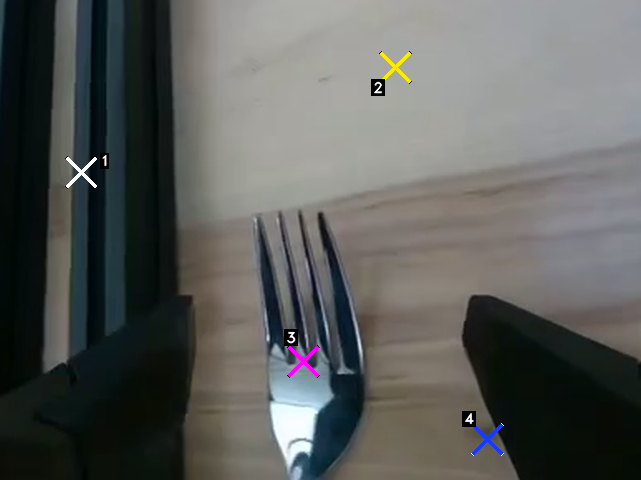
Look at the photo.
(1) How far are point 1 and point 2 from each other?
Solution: 3.5 inches
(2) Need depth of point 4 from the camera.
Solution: 4.3 inches
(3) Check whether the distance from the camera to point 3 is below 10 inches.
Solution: Yes
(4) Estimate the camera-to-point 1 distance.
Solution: 5.6 inches
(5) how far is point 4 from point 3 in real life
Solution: 1.6 inches
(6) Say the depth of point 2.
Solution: 5.1 inches
